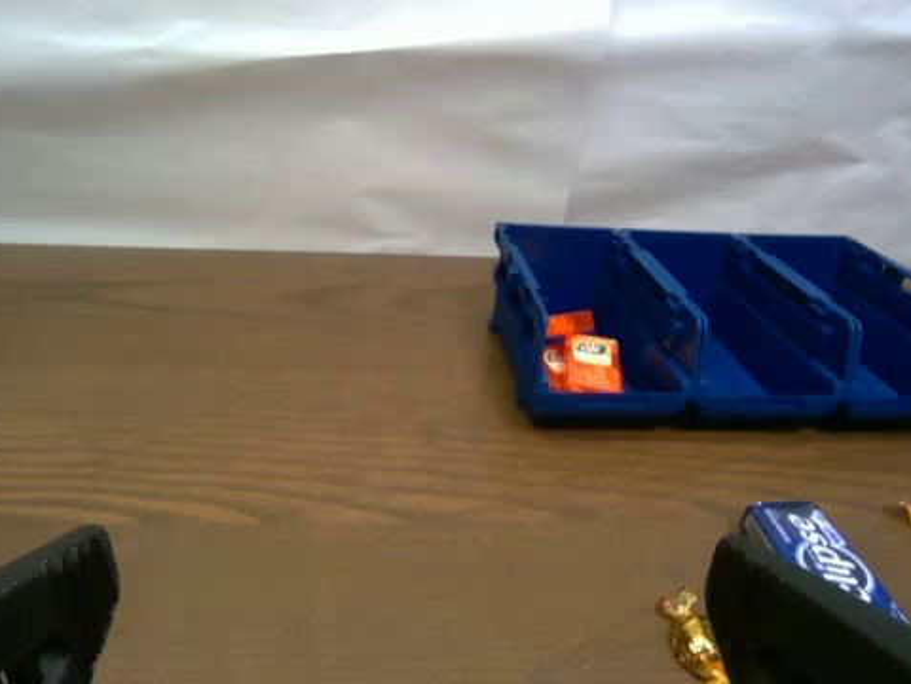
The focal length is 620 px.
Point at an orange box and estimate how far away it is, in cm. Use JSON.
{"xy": [591, 352], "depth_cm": 41.4}
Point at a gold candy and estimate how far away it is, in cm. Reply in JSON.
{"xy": [691, 639], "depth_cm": 27.0}
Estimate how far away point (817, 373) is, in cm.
39.6
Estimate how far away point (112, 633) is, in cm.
26.3
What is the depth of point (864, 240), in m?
0.639
